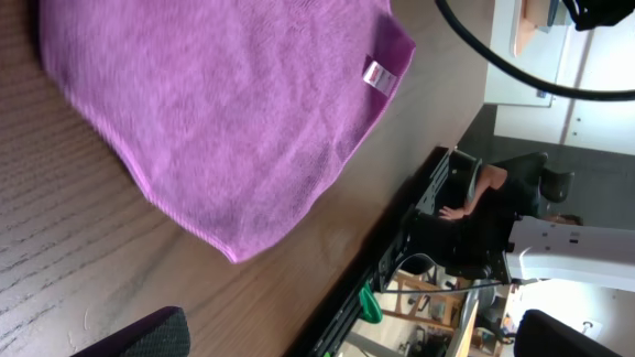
As viewed by the camera, the purple microfibre cloth located at [225, 95] sits, relative to the gripper fingers, on the left.
the depth move for the small white tag to reach the purple microfibre cloth located at [225, 95], relative to the camera, is closer
Carrying the purple microfibre cloth located at [225, 95] to the small white tag means a horizontal move to the right in the frame.
